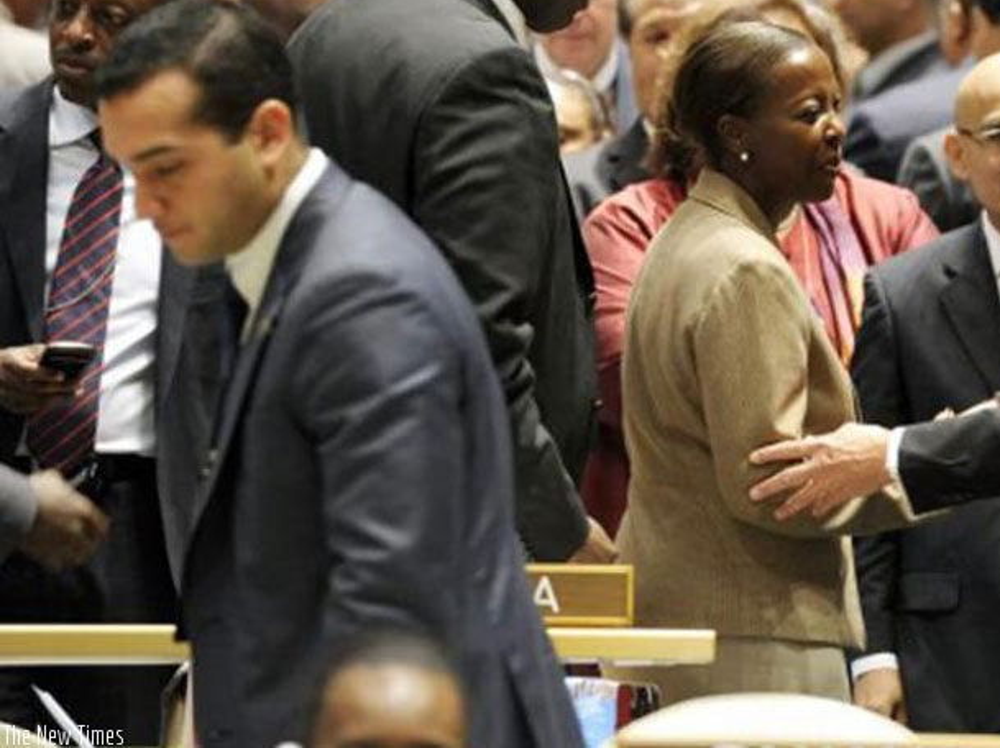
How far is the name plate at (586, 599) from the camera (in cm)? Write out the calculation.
Endpoints: (532, 593), (634, 593)
Real span ≈ 15.4 cm
Apparent span = 634 − 532 = 102 px
Focal length ≈ 6270 px
Distance = focal length × real span / apparent span = 6270 × 15.4 / 102 = 946.6 cm
